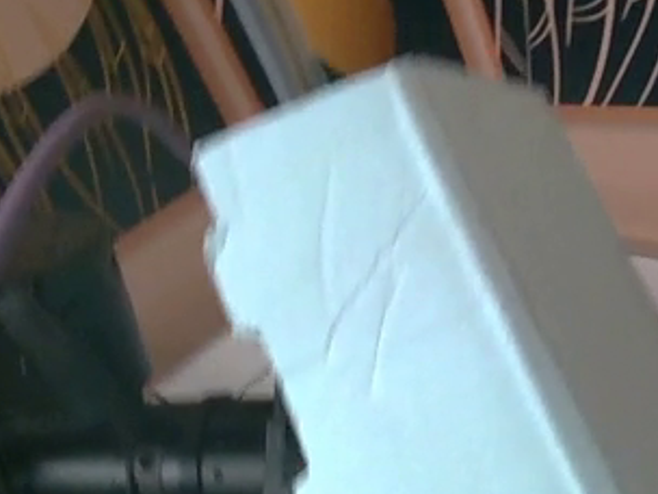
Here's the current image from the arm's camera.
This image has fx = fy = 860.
Which is further into the scene, pixel (x=128, y=373) or pixel (x=574, y=399)? Tell me briefly.
Pixel (x=128, y=373), I'd say.

From where this photo was taken, how far away is the box @ (x=451, y=378)? Answer in mm. Tell me briefly.
Maybe 138 millimetres.

Tell me how far into the scene pixel (x=85, y=300) sits, measured from the camera. Answer in mm. Tell me briefly.
285 millimetres from the camera.

Tell me how far it is between pixel (x=85, y=300) and the box @ (x=451, y=378). Answer in mm. Tell me briefly.
roughly 176 millimetres

What distance is there between pixel (x=317, y=339) and pixel (x=401, y=367)? Answer in mm. Tell me briefly.
Somewhere around 15 millimetres.

How far is pixel (x=574, y=399) located from pixel (x=1, y=440)? Answer in mm. Tell me briefly.
226 millimetres

